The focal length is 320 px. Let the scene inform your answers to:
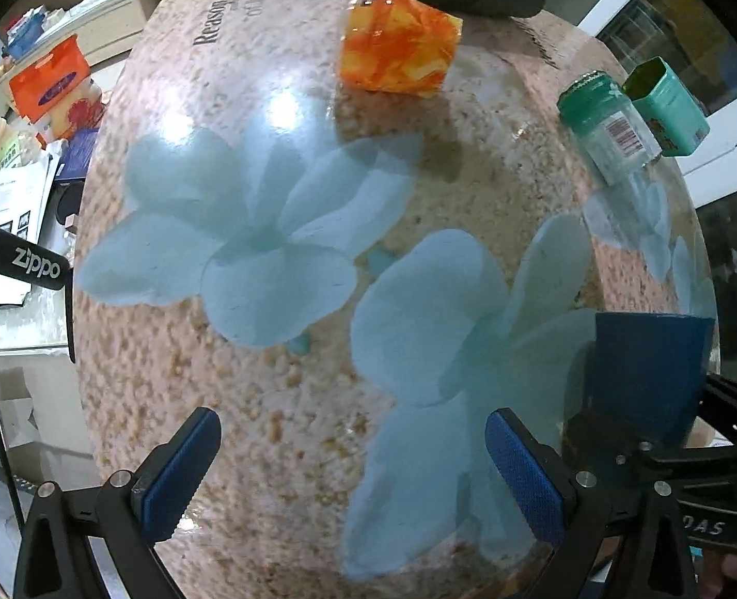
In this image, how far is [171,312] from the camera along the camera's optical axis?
13.0 cm

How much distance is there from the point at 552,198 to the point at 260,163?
18.1 centimetres

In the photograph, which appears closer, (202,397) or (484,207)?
(202,397)

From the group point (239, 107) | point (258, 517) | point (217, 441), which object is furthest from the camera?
point (239, 107)

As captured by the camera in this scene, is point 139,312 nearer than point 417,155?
Yes

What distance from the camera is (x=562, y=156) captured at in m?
0.19

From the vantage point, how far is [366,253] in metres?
0.15

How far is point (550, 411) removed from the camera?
0.16 m

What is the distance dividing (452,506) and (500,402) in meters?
0.06

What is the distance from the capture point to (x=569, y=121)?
18.2 cm

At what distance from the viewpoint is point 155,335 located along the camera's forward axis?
12.7cm

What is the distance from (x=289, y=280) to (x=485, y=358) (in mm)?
104

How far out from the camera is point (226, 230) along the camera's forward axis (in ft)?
0.46

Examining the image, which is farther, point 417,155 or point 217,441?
point 417,155

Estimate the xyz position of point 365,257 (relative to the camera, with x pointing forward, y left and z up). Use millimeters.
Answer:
(150, 1, 20)

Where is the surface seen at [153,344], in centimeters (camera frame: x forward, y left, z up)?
(12.6, 10.3, -2.0)

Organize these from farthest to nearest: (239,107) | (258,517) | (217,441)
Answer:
(239,107) > (258,517) > (217,441)

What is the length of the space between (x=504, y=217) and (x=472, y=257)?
3.6 cm

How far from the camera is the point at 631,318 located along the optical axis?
11.6 cm

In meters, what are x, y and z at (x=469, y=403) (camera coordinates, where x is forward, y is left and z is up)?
(0.148, -0.051, -0.051)

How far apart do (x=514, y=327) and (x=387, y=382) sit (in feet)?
0.25

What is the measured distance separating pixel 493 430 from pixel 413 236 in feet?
0.32

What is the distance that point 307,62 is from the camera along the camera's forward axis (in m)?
0.17
